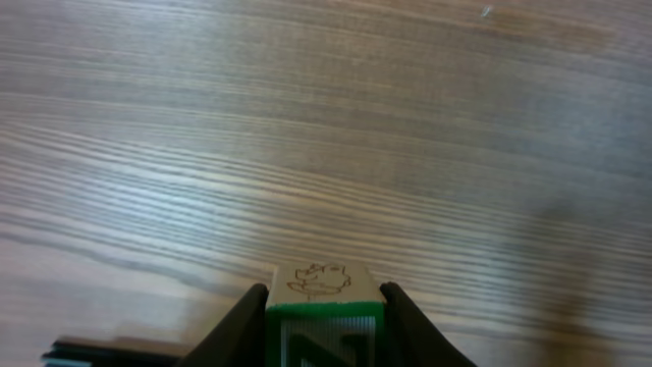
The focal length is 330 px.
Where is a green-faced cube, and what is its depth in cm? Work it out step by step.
Position in the image: (324, 310)
Endpoints: (266, 314), (383, 314)
Span in the image = 383 - 266 = 117 px
Real span ≈ 2.8 cm
Distance = focal length × real span / span in the image = 330 × 2.8 / 117 = 7.9 cm
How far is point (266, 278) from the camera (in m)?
0.302
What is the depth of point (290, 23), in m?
0.217
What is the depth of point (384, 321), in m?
0.080
